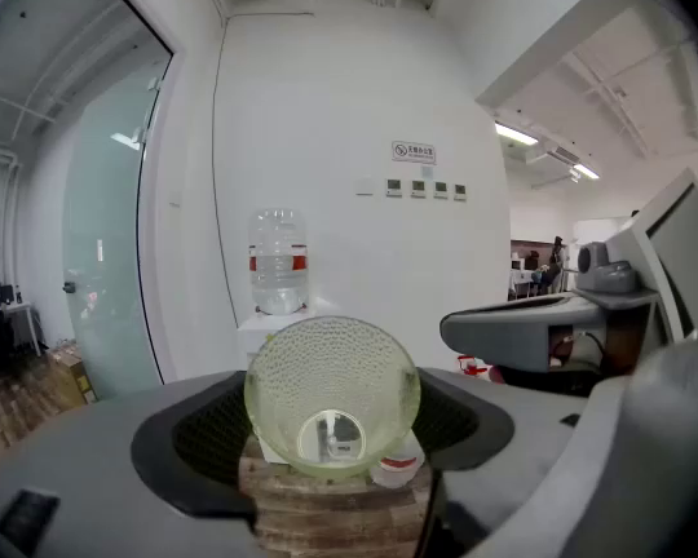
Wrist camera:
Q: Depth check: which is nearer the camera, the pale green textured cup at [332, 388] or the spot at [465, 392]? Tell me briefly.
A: The spot at [465, 392].
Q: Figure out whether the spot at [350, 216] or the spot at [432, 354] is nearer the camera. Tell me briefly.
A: Should be the spot at [350, 216].
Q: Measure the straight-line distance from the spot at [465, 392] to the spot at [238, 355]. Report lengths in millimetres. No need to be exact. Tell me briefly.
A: approx 1200 millimeters
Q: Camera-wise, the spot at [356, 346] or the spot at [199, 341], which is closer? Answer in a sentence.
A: The spot at [356, 346] is closer to the camera.
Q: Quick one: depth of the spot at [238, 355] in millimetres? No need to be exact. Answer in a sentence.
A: It's roughly 981 millimeters from the lens.
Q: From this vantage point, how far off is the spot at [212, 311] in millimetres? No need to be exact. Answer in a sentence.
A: The spot at [212, 311] sits about 935 millimeters away.
